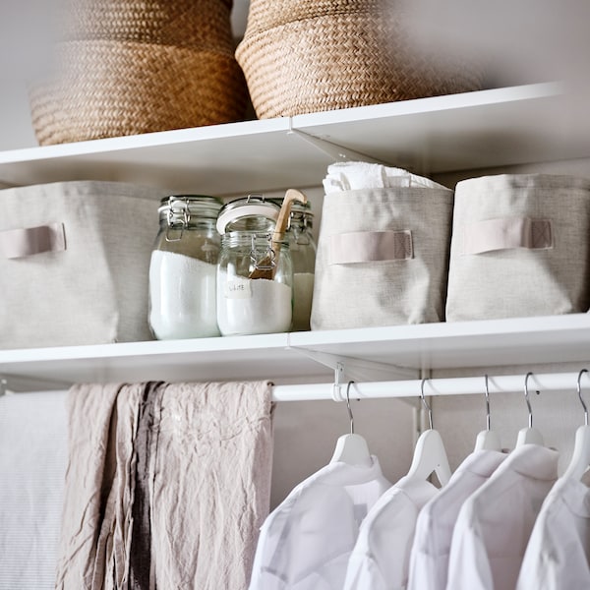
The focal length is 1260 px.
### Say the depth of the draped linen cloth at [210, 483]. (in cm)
about 193.8 centimeters

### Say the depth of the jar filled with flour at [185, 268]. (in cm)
about 198.1 centimeters

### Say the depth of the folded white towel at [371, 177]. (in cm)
about 188.2 centimeters

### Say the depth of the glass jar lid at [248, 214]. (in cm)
about 195.8 centimeters

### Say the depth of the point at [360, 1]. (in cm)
about 187.4 centimeters

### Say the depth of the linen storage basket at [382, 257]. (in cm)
about 185.0 centimeters

